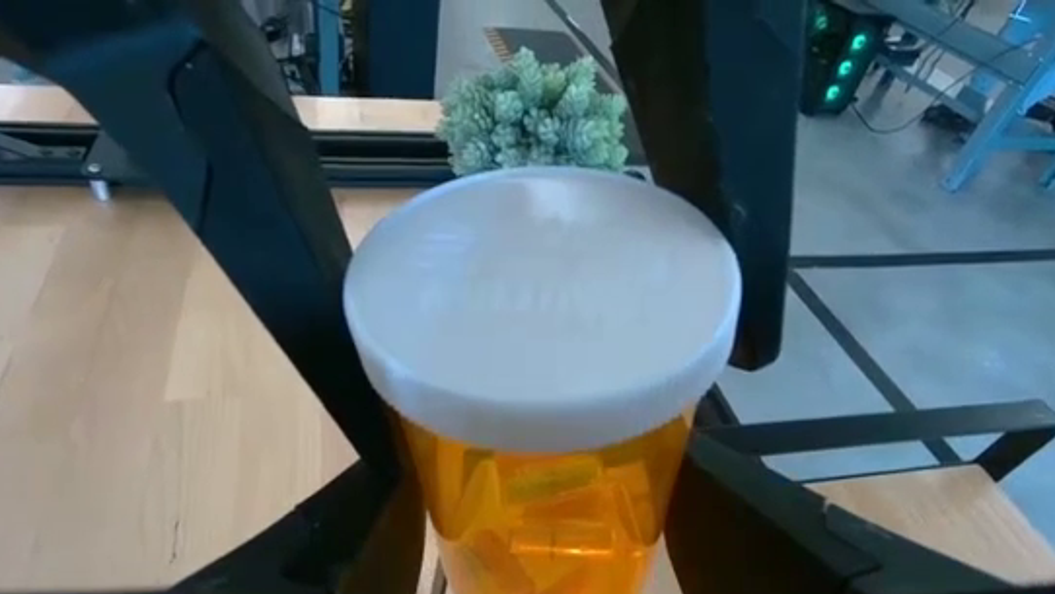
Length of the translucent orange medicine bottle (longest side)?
6.6 centimetres
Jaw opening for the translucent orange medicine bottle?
4.5 centimetres
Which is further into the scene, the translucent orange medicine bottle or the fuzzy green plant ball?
the fuzzy green plant ball
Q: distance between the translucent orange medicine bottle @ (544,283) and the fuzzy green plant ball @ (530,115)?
41.9 centimetres
